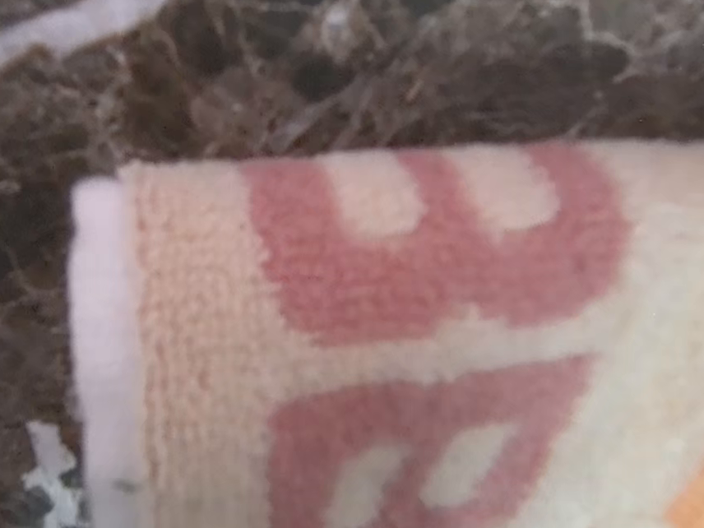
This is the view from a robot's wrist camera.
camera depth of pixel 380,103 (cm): 8
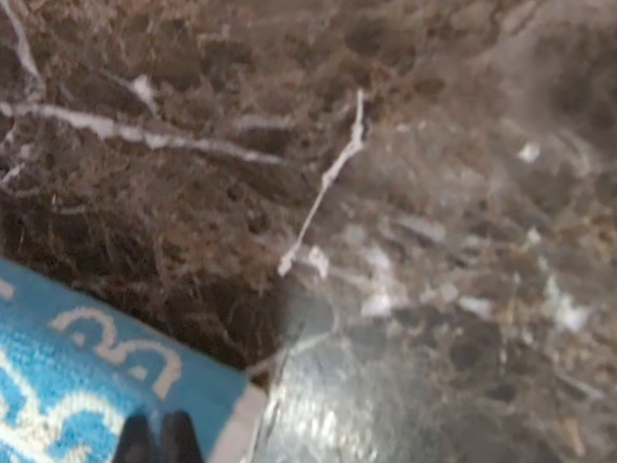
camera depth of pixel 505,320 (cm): 16
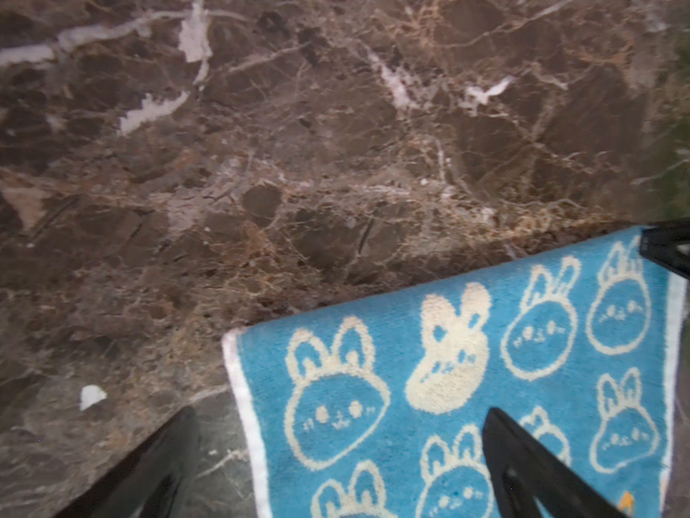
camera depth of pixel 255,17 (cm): 12
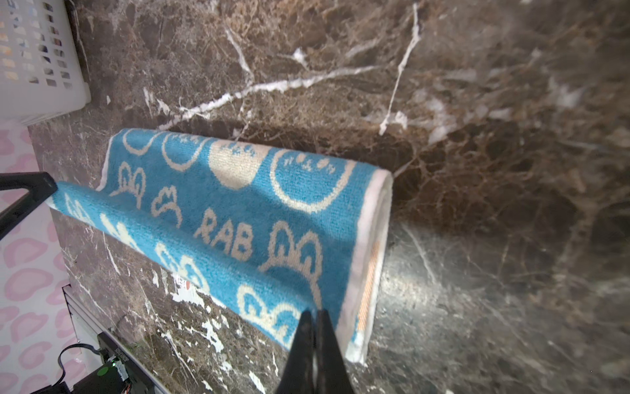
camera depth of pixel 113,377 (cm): 40
